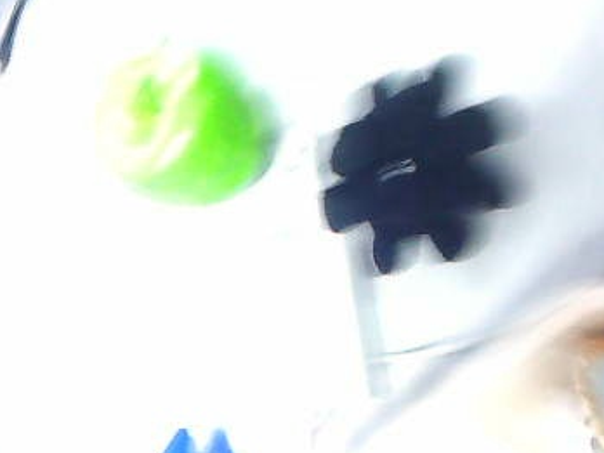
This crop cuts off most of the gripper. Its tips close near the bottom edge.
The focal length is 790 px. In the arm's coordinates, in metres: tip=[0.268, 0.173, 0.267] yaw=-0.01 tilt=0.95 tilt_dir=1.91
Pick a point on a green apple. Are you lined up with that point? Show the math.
Green apple: pixel (183, 129)
Spot straight below the gripper: (524, 410)
Offset right in the picture ≈ -0.118 m
Offset up in the picture ≈ 0.106 m
Picture right, in the arm's axes = (cos(yaw), sin(yaw)) = (cos(-0.01), sin(-0.01)) = (1.000, -0.010)
Picture up, in the arm's axes = (-sin(yaw), cos(yaw)) = (0.010, 1.000)
Move = offset right · picture right + offset up · picture up = -0.118 · (1.000, -0.010) + 0.106 · (0.010, 1.000) = (-0.117, 0.107) m
Target = tip + move = (0.268, 0.173) + (-0.117, 0.107) = (0.151, 0.280) m
Length of the move = √((-0.117)² + 0.107²) = 0.159 m
Lined up (within 0.02 m)? 0.159 ≥ 0.02, so no
